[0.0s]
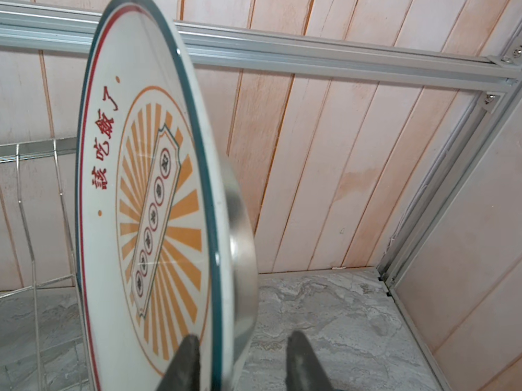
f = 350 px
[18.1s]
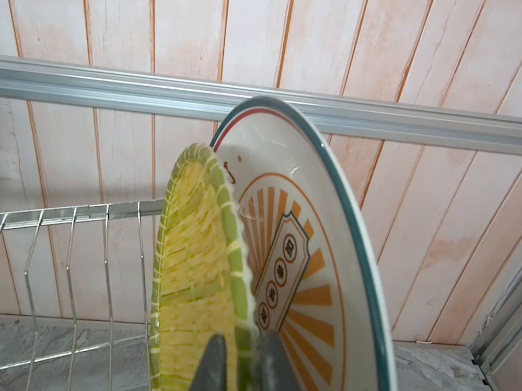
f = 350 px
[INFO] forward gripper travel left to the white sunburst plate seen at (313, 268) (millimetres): 49
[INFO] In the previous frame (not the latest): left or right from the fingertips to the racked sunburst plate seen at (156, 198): left
